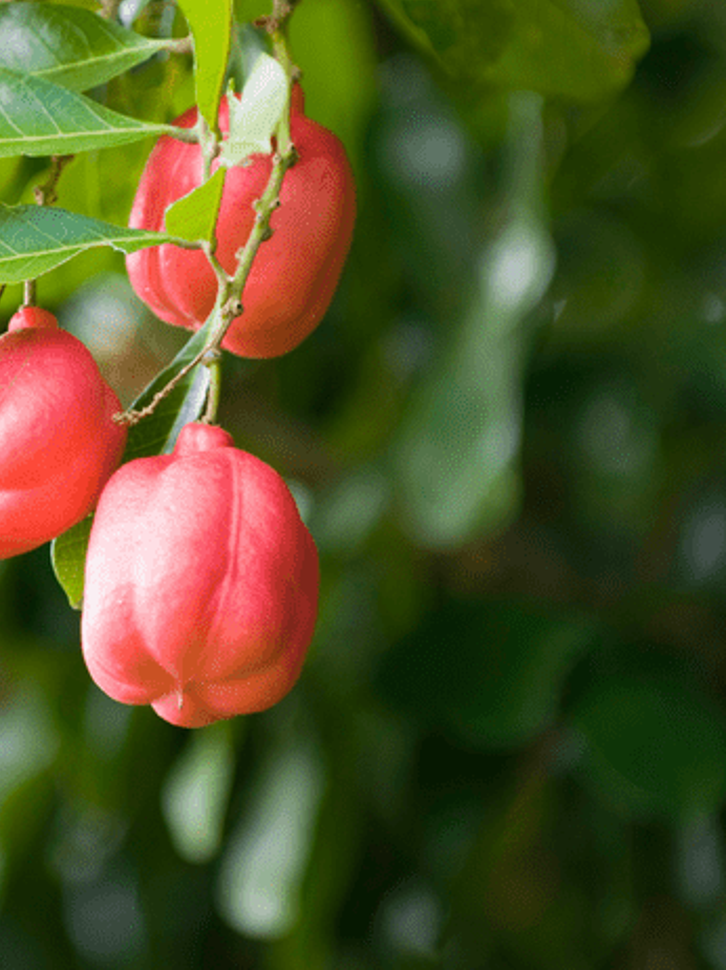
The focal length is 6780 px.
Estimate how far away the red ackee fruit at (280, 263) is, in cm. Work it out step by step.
Endpoints: (294, 87), (294, 348)
True size ≈ 7.4 cm
Apparent size = 348 - 87 = 261 px
Distance from the camera = focal length × true size / apparent size = 6780 × 7.4 / 261 = 192.2 cm
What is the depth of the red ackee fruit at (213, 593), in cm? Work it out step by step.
Endpoints: (194, 421), (194, 728)
True size ≈ 8.4 cm
Apparent size = 728 - 421 = 307 px
Distance from the camera = focal length × true size / apparent size = 6780 × 8.4 / 307 = 185.5 cm
